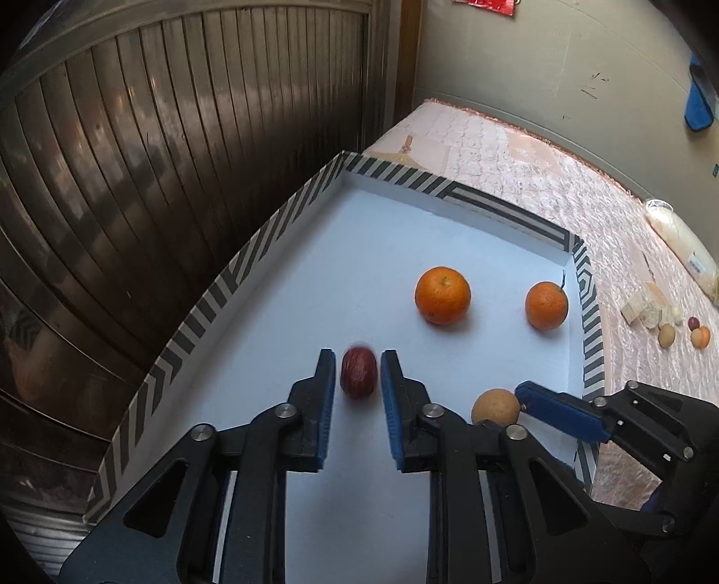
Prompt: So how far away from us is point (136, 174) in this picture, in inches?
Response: 6 in.

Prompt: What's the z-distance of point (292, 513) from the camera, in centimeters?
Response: 10 cm.

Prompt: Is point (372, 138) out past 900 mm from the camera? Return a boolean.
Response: False

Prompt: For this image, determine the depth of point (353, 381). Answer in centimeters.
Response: 13 cm.

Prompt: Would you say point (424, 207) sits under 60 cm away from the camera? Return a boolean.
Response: True

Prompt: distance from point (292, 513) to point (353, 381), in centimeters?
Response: 8 cm.

